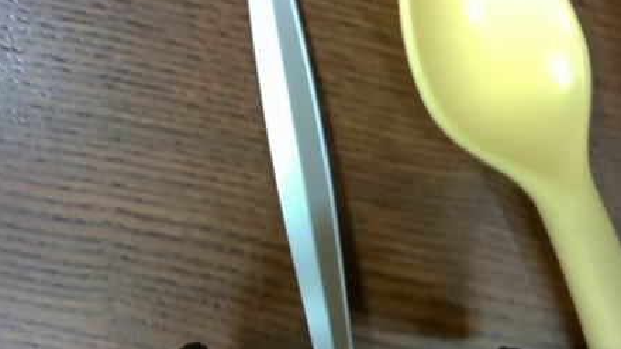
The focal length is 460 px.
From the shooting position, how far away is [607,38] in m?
0.093

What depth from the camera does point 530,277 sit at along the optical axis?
0.099m

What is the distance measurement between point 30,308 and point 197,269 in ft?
0.128

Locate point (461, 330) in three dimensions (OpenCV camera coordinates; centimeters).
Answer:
(3.5, 3.6, 10.2)

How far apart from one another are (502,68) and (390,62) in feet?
0.074

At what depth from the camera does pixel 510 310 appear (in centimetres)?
10.1

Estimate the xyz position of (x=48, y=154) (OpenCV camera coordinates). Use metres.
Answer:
(-0.055, -0.004, 0.102)

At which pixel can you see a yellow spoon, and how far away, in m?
[541,145], 0.087 m

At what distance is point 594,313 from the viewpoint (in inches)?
3.60

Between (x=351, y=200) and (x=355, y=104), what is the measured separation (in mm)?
21

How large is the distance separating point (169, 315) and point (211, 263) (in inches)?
0.63

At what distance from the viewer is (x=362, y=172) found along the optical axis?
0.099 m

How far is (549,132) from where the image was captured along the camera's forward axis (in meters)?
0.087

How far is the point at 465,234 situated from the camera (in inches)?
3.90

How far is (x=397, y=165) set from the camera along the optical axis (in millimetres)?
98
